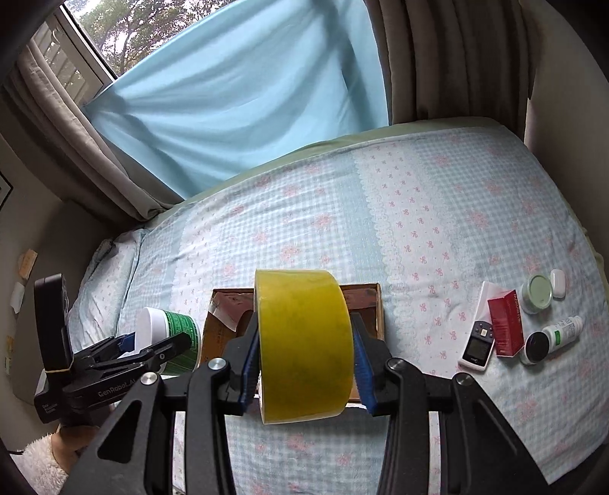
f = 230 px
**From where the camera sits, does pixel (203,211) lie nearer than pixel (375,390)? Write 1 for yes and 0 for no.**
0

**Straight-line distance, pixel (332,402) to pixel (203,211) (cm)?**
About 80.3 cm.

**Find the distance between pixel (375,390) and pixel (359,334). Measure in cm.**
Looks like 3.3 cm.

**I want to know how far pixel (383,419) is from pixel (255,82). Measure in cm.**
It's about 105.8 cm.

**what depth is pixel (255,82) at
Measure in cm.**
Around 68.1 cm.

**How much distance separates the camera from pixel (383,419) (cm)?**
About 30.7 cm.

